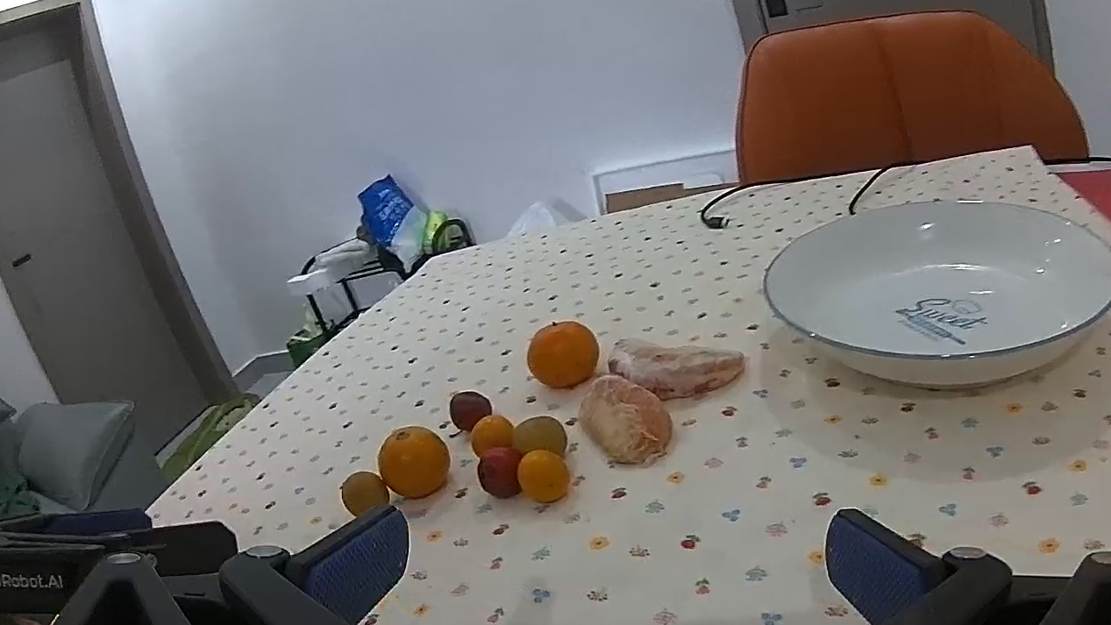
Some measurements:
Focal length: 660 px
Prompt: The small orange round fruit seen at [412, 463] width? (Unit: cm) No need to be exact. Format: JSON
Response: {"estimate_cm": 4}

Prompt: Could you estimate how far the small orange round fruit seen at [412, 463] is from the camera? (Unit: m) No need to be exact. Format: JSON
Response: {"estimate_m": 0.32}

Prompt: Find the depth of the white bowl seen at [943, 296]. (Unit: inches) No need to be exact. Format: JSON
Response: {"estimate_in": 14}

